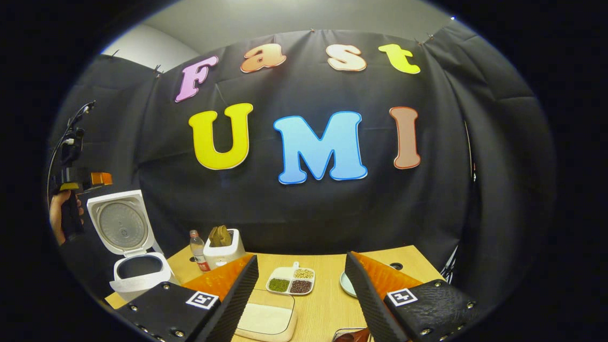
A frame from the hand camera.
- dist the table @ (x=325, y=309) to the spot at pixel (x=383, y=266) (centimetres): 42.1
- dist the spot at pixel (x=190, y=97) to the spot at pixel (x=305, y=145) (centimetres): 68.8
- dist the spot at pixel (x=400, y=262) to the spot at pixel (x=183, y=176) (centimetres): 106.6
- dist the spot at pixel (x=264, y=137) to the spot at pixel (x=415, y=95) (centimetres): 75.3
